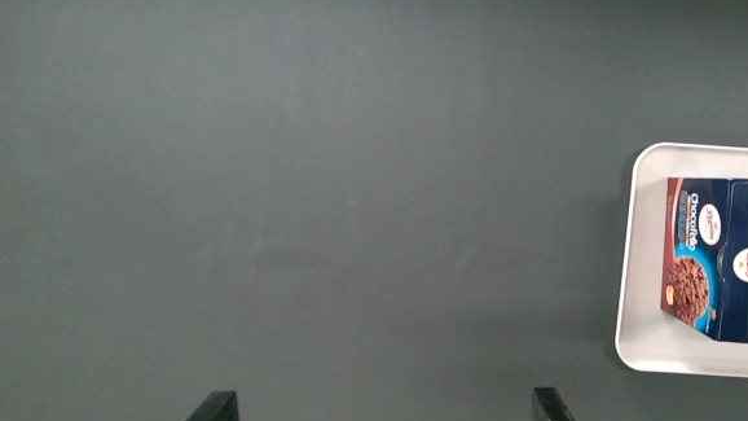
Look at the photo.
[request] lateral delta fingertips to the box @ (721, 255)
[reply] Around 29.5 centimeters right.
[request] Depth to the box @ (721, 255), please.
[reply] Depth: 46.2 centimeters.
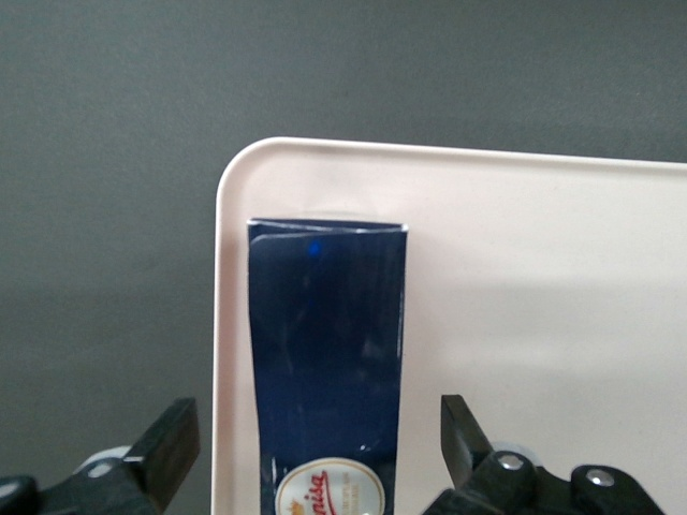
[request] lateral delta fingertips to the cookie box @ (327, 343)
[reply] Around 0.7 centimeters right.
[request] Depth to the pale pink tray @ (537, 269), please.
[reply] Depth: 23.0 centimeters.
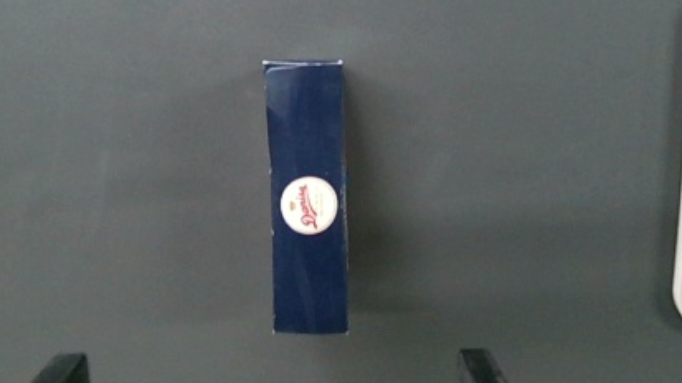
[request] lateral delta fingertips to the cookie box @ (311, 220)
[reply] Around 1.1 centimeters right.
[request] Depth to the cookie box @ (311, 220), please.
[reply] Depth: 35.6 centimeters.
